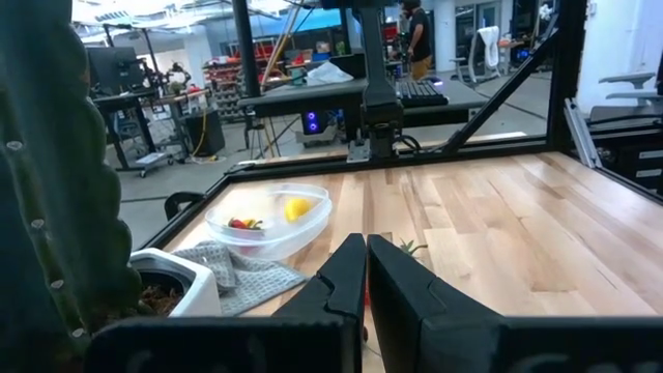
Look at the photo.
In this picture, how far from the camera is the spot at pixel column 137, row 72 (cm)?
=> about 381 cm
From this vantage point, how far off is the spot at pixel column 261, row 223 (cm)?
=> about 54 cm
Please estimate how far the spot at pixel column 261, row 223 lies from the spot at pixel column 137, row 72. I need it in cm.
=> about 415 cm
Of the spot at pixel column 202, row 58 and the spot at pixel column 406, row 177, is the latter farther from the camera? Reply YES or NO.
=> NO
Compute the depth of the spot at pixel column 459, row 32 in camera coordinates. I need it in cm.
=> about 417 cm
Which sits further from the lens, the spot at pixel column 150, row 20 or the spot at pixel column 338, row 273?
=> the spot at pixel column 150, row 20
